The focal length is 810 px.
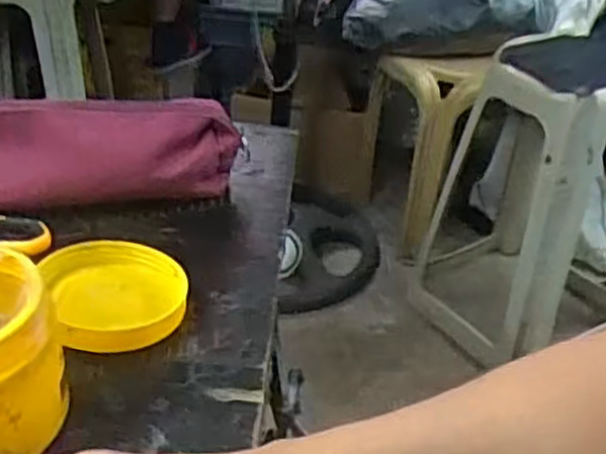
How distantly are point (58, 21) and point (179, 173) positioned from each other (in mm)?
1375

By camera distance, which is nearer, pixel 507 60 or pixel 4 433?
pixel 4 433

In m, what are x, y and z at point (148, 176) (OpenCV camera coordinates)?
(-0.112, -0.036, 0.584)

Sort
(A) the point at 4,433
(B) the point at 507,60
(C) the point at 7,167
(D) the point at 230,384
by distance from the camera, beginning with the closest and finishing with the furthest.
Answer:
(A) the point at 4,433 → (D) the point at 230,384 → (C) the point at 7,167 → (B) the point at 507,60

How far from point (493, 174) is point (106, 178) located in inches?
54.50

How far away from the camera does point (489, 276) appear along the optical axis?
1.793 meters

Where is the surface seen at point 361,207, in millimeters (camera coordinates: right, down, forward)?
(130, -42, 1796)

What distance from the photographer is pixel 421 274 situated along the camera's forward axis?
1783 millimetres

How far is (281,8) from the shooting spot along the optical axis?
221.2 centimetres

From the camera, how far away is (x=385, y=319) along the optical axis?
1.571 m

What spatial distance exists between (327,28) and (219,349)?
167.5cm

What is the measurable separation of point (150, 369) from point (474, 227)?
5.052ft

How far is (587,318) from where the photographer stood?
1591 millimetres

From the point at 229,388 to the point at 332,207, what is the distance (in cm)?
144.0

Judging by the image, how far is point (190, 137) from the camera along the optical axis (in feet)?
1.929

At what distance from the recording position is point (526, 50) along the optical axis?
4.325ft

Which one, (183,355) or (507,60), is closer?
(183,355)

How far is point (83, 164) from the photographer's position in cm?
57.7

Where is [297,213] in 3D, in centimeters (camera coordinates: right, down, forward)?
(-1.1, -2.9, 178.7)

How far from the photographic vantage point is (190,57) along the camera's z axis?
7.018 feet

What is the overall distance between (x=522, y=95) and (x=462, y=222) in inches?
23.19

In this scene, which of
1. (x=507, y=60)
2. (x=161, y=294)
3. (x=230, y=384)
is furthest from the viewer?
(x=507, y=60)
